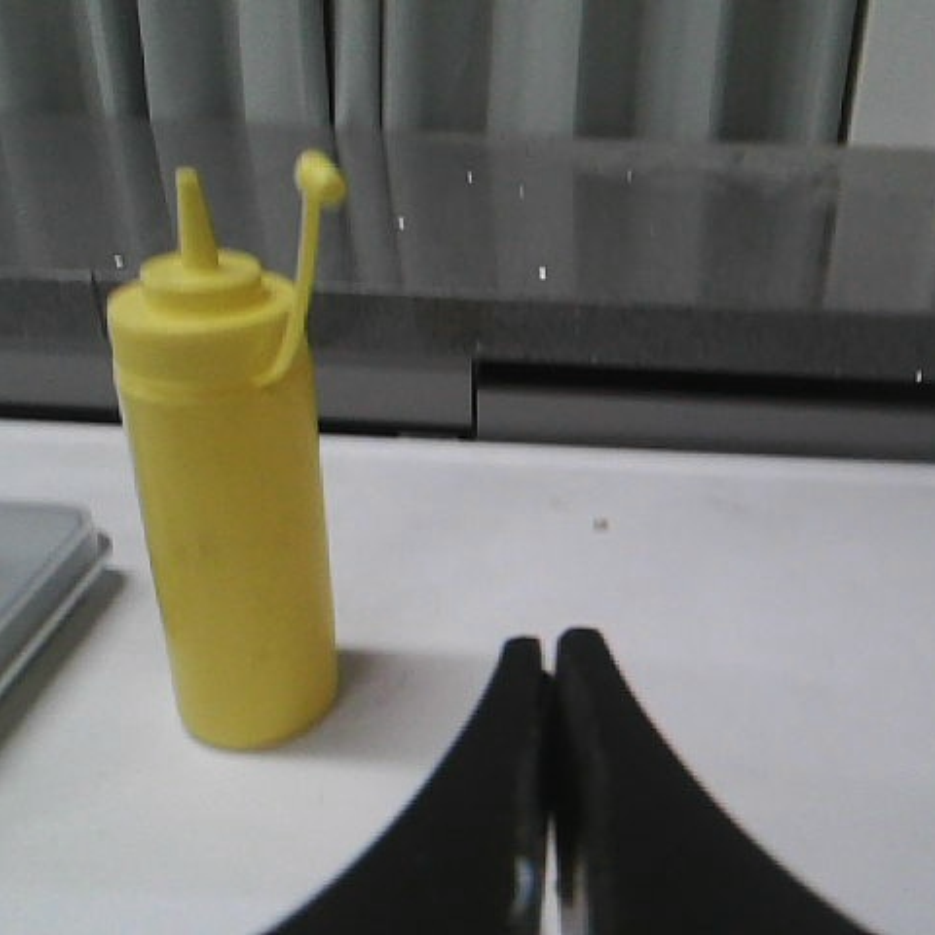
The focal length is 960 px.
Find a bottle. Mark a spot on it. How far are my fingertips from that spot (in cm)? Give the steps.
Where the fingertips would meet: pixel (575, 708), depth: about 11.7 cm
Bottle: pixel (209, 332), depth: about 29.8 cm
Forward = object depth - fingertip depth = 29.8 - 11.7 = 18.1 cm
Right of the fingertips: about -10.9 cm
Down from the fingertips: about -6.7 cm
Distance = sqrt(forward^2 + right^2 + down^2) = sqrt(18.1^2 + (-10.9)^2 + (-6.7)^2) = 22.2 cm
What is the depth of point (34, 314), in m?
0.59
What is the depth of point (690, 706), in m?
0.39
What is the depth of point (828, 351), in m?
0.56
